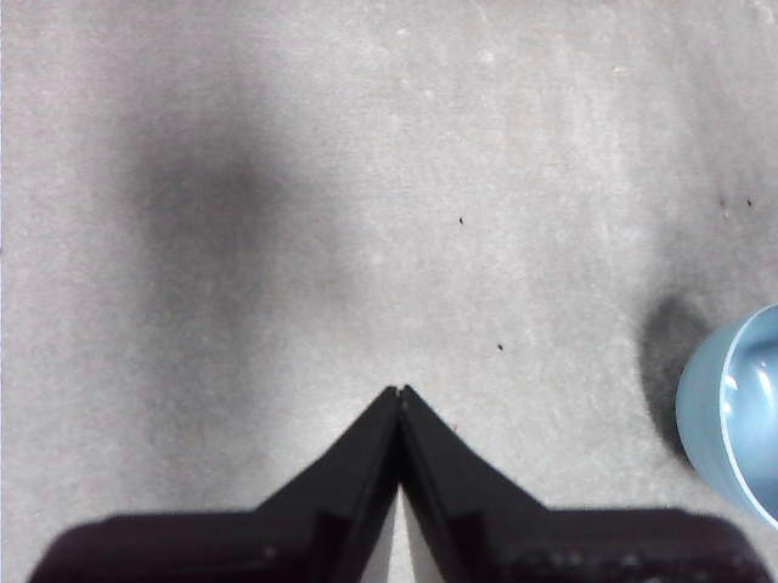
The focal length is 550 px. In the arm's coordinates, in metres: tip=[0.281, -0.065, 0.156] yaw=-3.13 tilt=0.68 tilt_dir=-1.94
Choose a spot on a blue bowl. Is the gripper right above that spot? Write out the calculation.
Blue bowl: pixel (727, 464)
Spot straight below the gripper: (311, 434)
Gap right in the picture: about 0.189 m
Gap up in the picture: about -0.013 m
Picture right, in the arm's axes = (cos(yaw), sin(yaw)) = (cos(-3.13), sin(-3.13)) = (-1.000, -0.012)
Picture up, in the arm's axes = (-sin(yaw), cos(yaw)) = (0.012, -1.000)
Move = gap right * picture right + gap up * picture up = 0.189 * (-1.000, -0.012) + (-0.013) * (0.012, -1.000) = (-0.189, 0.011) m
New position = tip + move = (0.281, -0.065) + (-0.189, 0.011) = (0.092, -0.054) m
Length of the move = sqrt((-0.189)^2 + 0.011^2) = 0.189 m
Lined up (within 0.02 m)? 0.189 >= 0.02, so no
